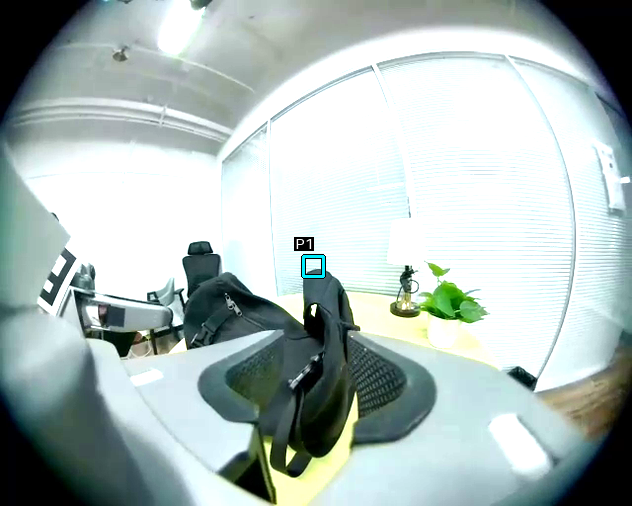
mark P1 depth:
1079mm
